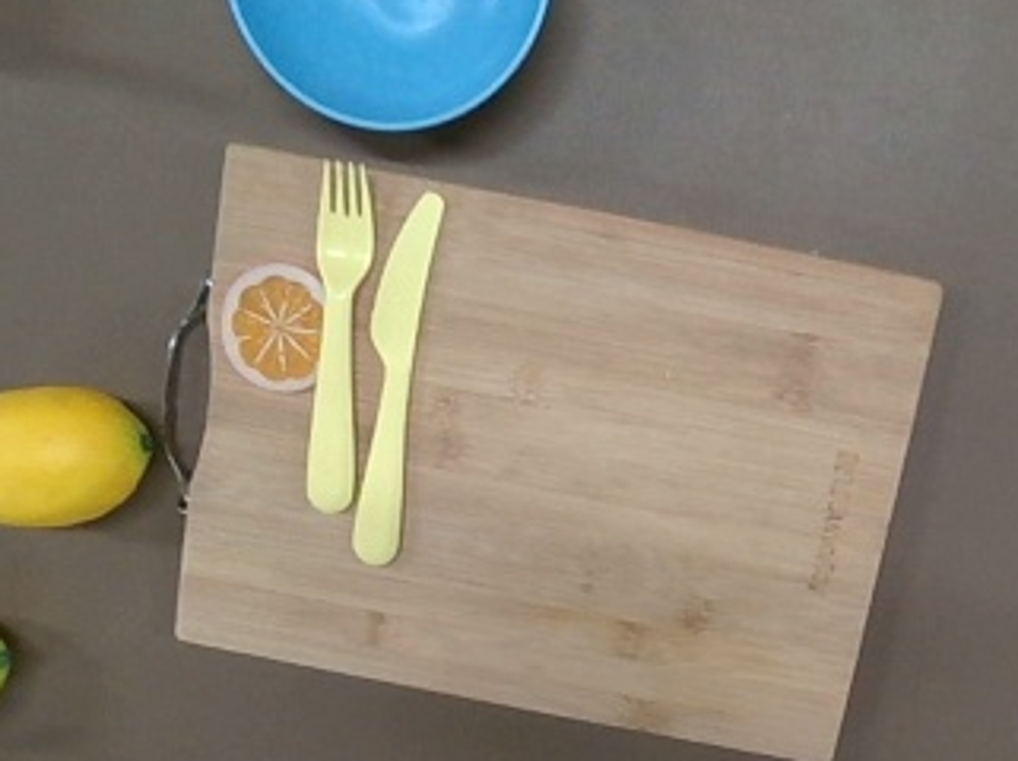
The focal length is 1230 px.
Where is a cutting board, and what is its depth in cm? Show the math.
Position in the image: (661, 413)
Opposite edges: (211, 391), (886, 525)
Size in the image = √((886 - 211)² + (525 - 391)²) = 688 px
Actual size ≈ 32.2 cm
Depth = focal length · actual size / size in the image = 1230 · 32.2 / 688 = 57.6 cm
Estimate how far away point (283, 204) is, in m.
0.553
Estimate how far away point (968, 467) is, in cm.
58.5
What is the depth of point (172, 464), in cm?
58.9
